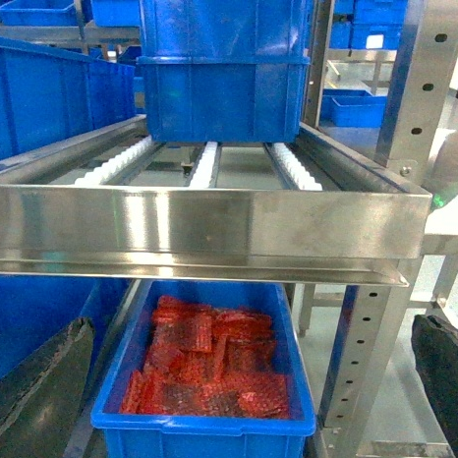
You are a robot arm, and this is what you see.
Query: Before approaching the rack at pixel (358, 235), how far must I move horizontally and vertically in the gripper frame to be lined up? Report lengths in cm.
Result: 12.5 centimetres to the right; 11.6 centimetres down
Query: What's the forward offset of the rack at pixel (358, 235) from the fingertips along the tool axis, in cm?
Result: 26.2 centimetres
